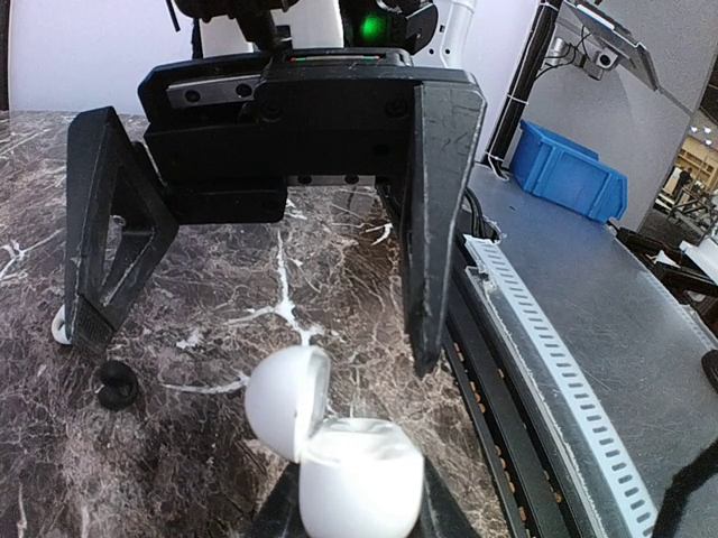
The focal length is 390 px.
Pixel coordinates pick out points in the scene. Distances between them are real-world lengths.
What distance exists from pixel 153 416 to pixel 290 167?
0.14 meters

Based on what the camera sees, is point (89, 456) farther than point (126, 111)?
No

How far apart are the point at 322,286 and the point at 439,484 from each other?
224 millimetres

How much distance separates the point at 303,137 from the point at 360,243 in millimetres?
231

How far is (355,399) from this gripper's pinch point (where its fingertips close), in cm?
12.2

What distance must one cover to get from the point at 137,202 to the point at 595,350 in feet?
1.21

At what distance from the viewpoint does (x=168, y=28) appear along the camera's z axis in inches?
20.05

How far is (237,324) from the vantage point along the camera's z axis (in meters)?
0.24

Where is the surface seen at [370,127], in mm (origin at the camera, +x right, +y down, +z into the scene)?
(7, -45, 116)

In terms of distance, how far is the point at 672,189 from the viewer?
403.9 cm

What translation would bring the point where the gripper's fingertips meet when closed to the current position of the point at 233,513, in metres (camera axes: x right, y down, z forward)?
(-0.054, 0.054, 0.049)

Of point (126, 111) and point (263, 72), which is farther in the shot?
point (126, 111)

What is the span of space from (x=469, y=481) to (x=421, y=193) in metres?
0.17

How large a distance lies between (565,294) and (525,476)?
0.25 meters

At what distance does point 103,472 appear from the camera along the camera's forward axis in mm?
135

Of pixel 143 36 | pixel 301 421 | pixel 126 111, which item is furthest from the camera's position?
pixel 126 111

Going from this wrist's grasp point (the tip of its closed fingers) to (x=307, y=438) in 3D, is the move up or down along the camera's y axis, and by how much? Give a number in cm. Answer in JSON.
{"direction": "up", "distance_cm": 2.3}

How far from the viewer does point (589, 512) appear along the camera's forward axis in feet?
0.55

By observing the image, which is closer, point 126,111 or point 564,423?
point 564,423

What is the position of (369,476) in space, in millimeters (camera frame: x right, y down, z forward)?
(3, 35, 59)

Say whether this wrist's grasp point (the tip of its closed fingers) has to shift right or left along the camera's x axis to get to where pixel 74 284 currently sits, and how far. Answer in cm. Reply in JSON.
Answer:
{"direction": "left", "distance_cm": 8.0}

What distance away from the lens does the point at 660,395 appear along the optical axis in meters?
0.27

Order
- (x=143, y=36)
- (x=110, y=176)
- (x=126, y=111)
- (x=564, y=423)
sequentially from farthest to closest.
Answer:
(x=126, y=111), (x=143, y=36), (x=564, y=423), (x=110, y=176)

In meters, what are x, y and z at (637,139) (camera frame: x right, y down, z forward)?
(0.909, -0.413, 0.931)

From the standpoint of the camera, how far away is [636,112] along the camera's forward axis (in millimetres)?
879

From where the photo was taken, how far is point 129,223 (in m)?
0.13

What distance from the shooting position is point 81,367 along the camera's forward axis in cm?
17.5
